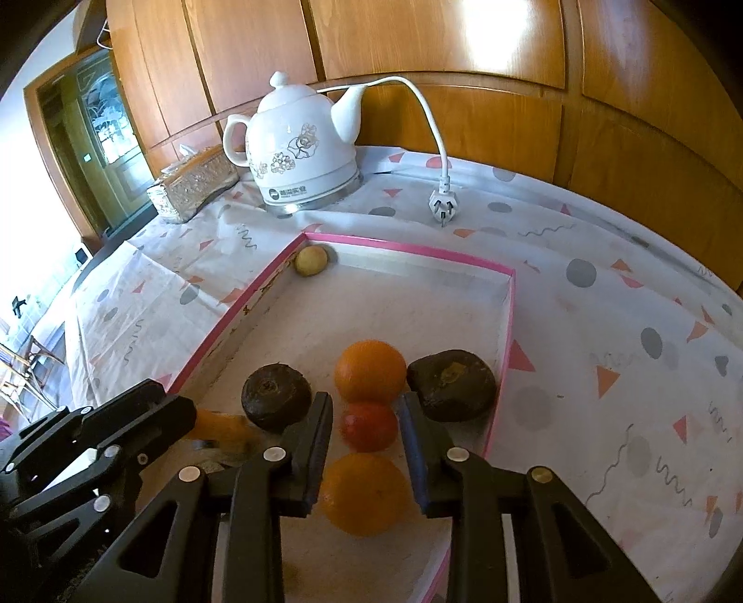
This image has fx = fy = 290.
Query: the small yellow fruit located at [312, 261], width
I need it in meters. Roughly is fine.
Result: 0.03 m
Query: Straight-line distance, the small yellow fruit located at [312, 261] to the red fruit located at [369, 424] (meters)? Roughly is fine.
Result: 0.16 m
